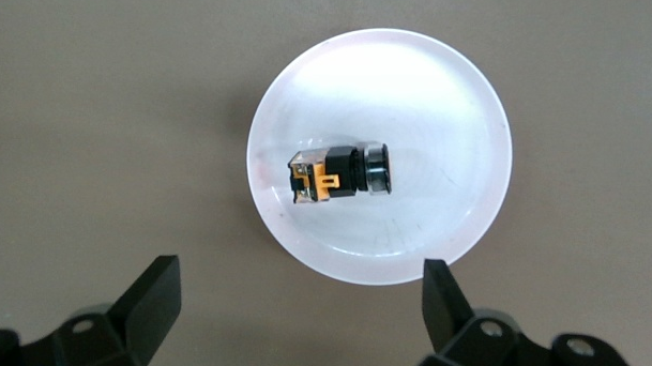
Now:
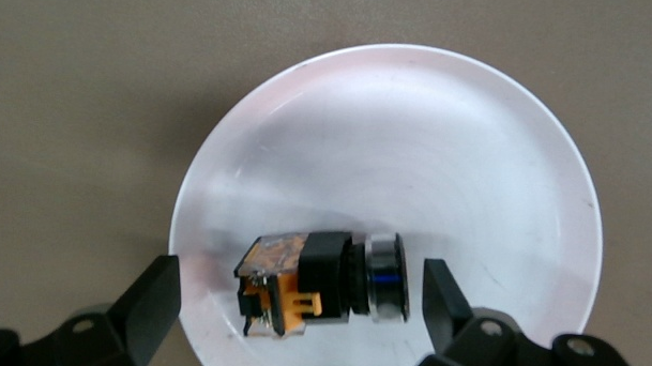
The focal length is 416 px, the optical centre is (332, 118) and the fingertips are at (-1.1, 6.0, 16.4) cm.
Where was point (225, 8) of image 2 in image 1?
[276, 8]
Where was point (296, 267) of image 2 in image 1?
[324, 160]
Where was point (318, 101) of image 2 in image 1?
[335, 64]
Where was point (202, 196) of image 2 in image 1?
[265, 126]
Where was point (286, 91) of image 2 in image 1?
[314, 59]
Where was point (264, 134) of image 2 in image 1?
[302, 86]
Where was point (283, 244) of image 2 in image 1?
[314, 153]
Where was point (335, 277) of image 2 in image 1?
[347, 165]
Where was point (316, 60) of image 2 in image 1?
[333, 39]
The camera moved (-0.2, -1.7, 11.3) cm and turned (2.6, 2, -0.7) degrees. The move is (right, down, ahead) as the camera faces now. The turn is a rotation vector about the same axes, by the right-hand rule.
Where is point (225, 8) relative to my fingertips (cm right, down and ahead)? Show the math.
Same point in image 1: (276, 8)
Lens distortion: small
Corrected for the turn = (276, 8) rotated by (-2.6, -2, 0.7) degrees = (263, 27)
Parallax in x = 263 - 225 = 38 px
Pixels from centre = 263 - 332 = -69 px
Depth = (focal length * move right - pixels from centre * move ahead) / parallax = (416 * (-0.2) - (-69) * 11.3) / 38 = (-83.2 - (-779.7)) / 38 = 696.5 / 38 = 18.3 cm
Right of the camera = (x - centre x) * depth / focal length = (225 - 332) * 18.3 / 416 = -4.7 cm
Down from the camera = (y - centre y) * depth / focal length = (8 - 118) * 18.3 / 416 = -4.8 cm
Offset = (right, down, depth) - fingertips = (-4.7, -4.8, 18.3) - (-1.1, 6.0, 16.4) = (-3.6, -10.8, 1.9) cm
Between the fingers? no
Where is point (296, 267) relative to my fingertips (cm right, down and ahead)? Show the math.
Same point in image 1: (324, 160)
Lens distortion: small
Corrected for the turn = (324, 160) rotated by (-2.6, -2, 0.7) degrees = (309, 179)
Parallax in y = 179 - 267 = -88 px
Pixels from centre = 179 - 118 = 61 px
Depth = (focal length * move down - pixels from centre * move ahead) / parallax = (416 * (-1.7) - 61 * 11.3) / (-88) = (-707.2 - 689.3) / (-88) = -1396.5 / (-88) = 15.9 cm
Right of the camera = (x - centre x) * depth / focal length = (296 - 332) * 15.9 / 416 = -1.4 cm
Down from the camera = (y - centre y) * depth / focal length = (267 - 118) * 15.9 / 416 = 5.7 cm
Offset = (right, down, depth) - fingertips = (-1.4, 5.7, 15.9) - (-1.1, 6.0, 16.4) = (-0.3, -0.3, -0.5) cm
Between the fingers? yes
